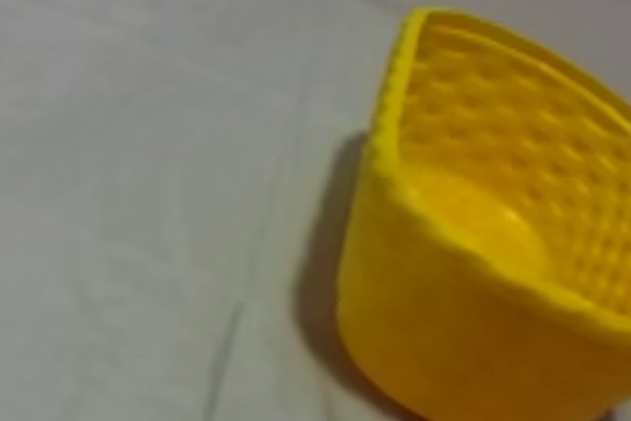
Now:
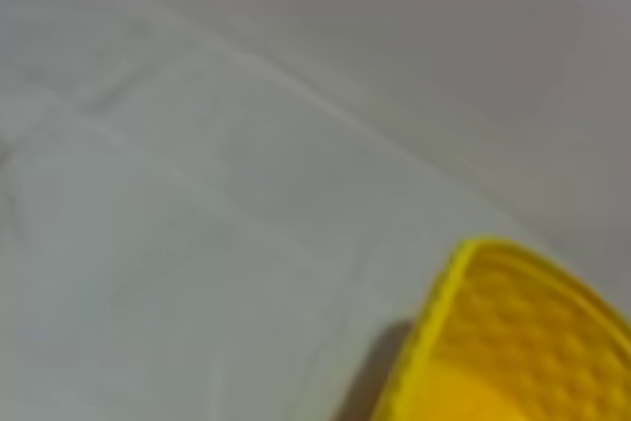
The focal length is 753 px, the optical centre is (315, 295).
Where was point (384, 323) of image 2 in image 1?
[343, 136]
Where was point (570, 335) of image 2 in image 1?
[542, 107]
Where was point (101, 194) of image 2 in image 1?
[19, 56]
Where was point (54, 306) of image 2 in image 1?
out of view
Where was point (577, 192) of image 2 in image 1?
[514, 0]
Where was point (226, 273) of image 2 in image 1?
[165, 108]
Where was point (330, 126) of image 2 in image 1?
out of view
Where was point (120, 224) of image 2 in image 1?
[44, 79]
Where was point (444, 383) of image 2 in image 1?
[421, 182]
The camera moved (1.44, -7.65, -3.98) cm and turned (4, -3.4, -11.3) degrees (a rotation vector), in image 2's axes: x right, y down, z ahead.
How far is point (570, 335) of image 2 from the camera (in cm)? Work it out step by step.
In image 1: (542, 107)
Lens distortion: too large to triangulate
Estimated depth ≈ 45.6 cm
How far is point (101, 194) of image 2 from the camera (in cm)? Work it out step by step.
In image 1: (19, 56)
Lens distortion: too large to triangulate
Estimated depth ≈ 45.7 cm
